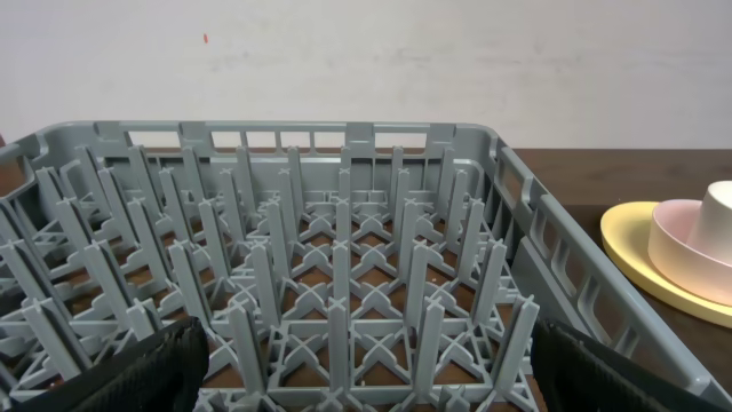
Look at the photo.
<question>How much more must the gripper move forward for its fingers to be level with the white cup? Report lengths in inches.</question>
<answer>Approximately 8 inches</answer>
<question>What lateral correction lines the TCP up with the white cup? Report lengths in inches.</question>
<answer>Right by 12 inches</answer>
